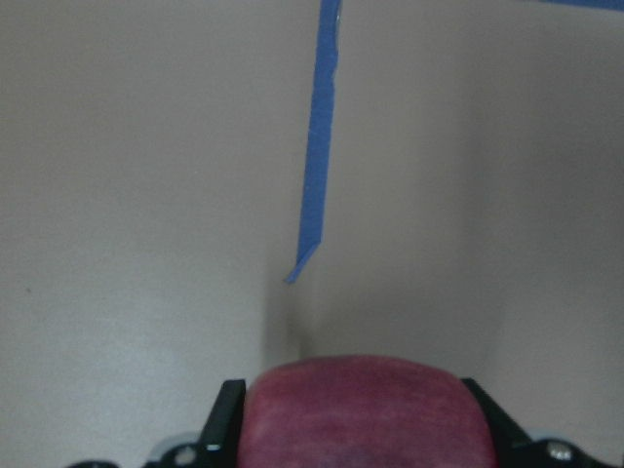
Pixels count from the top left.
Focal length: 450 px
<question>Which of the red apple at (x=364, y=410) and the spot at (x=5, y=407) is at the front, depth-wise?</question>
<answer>the red apple at (x=364, y=410)</answer>
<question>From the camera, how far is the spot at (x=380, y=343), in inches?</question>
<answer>7.7 in</answer>
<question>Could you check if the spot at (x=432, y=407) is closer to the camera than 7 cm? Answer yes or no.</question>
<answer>no</answer>
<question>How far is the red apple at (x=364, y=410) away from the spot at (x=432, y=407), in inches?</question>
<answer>0.8 in</answer>
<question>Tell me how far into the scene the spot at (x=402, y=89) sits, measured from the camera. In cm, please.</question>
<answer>19.9 cm</answer>
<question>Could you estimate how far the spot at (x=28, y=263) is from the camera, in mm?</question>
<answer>189 mm</answer>
